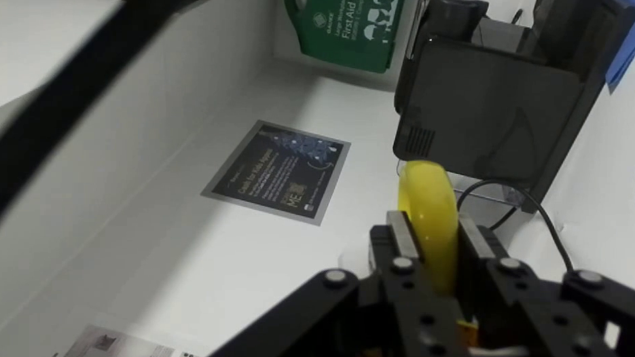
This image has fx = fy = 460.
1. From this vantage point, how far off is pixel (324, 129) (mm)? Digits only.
1124
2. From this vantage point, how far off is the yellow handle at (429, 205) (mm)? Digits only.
156
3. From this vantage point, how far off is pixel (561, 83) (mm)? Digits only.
597
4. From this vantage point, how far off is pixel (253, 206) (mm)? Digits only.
854
